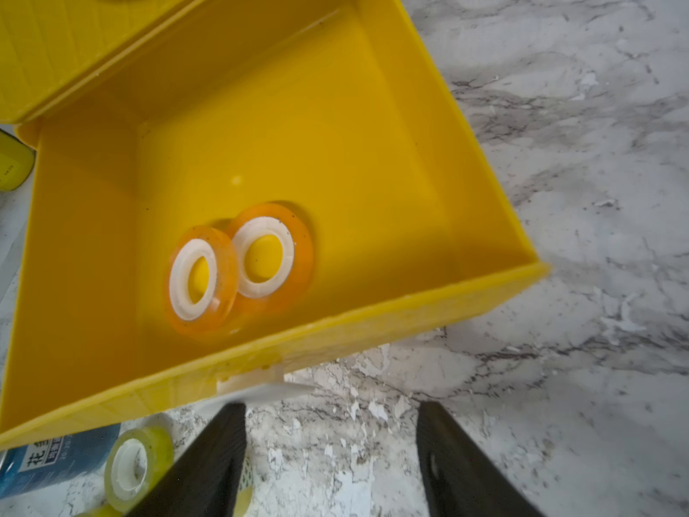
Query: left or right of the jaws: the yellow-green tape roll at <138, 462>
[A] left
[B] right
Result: A
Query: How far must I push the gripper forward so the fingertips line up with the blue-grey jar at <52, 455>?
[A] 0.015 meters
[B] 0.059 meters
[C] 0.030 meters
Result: B
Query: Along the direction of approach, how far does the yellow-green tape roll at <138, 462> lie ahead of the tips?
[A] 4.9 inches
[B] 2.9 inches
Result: B
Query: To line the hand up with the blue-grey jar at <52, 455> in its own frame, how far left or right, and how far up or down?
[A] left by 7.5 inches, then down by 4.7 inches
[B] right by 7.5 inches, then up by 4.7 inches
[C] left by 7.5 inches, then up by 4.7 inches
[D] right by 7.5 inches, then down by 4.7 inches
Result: A
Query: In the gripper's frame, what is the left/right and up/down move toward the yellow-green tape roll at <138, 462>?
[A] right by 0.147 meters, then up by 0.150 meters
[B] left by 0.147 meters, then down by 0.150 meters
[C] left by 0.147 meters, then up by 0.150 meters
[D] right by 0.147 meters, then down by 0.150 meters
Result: B
